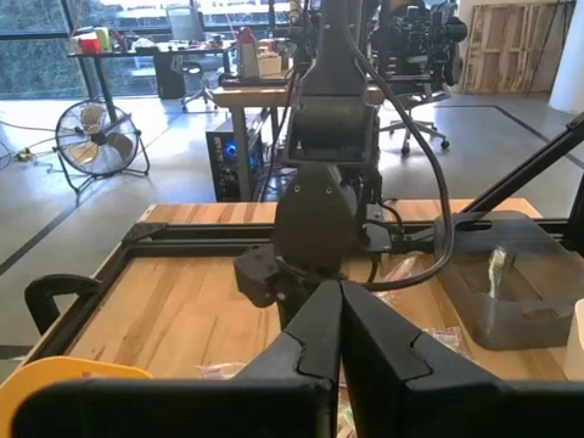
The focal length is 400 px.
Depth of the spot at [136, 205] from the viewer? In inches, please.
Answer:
about 111.2 inches
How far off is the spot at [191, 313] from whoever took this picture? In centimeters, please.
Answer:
about 54.2 centimeters
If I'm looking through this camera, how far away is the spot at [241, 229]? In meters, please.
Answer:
about 0.699 meters
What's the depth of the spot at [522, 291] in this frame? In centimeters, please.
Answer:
about 53.7 centimeters
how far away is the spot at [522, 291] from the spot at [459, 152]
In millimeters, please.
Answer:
about 2868 millimeters
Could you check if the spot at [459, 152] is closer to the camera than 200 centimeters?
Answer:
no
